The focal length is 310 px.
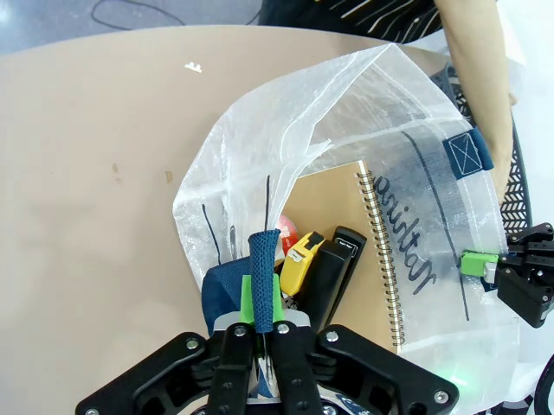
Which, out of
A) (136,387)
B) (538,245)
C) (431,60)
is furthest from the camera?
(431,60)

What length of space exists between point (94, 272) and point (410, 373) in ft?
1.011

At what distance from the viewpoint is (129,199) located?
0.312m

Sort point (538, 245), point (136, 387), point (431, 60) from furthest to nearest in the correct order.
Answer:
point (431, 60), point (538, 245), point (136, 387)

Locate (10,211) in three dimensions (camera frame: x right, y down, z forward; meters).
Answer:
(-0.276, -0.003, 0.253)

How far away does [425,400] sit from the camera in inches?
2.78

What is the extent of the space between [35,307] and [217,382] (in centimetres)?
29.8

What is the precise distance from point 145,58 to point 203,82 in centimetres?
7.9

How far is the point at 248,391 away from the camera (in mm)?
80

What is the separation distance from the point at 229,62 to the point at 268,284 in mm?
337

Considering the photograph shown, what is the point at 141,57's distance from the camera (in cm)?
32.2

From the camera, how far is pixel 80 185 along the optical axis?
0.289 m

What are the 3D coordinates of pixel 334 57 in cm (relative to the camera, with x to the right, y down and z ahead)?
(9.9, -24.3, 43.8)

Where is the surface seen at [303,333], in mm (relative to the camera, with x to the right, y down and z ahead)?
(12, 43, 108)

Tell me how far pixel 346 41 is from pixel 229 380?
20.32 inches

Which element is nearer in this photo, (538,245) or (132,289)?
(538,245)

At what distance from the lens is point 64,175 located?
0.282 m

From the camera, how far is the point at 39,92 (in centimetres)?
26.9

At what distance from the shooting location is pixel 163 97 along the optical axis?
0.332 meters

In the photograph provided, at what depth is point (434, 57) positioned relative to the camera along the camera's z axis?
0.556 meters

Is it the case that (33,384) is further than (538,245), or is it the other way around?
(33,384)

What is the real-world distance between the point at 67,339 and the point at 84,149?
206 millimetres

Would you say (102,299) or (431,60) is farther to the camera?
(431,60)
